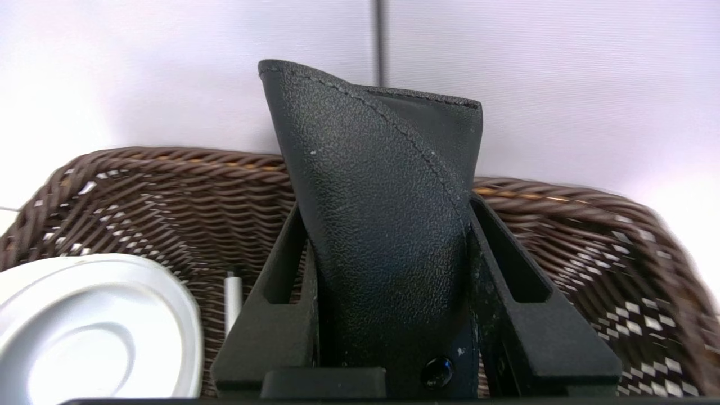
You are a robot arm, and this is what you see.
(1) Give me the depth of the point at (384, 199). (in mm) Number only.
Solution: 94
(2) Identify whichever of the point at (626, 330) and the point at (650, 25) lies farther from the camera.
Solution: point at (626, 330)
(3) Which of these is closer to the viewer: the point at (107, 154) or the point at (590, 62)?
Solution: point at (590, 62)
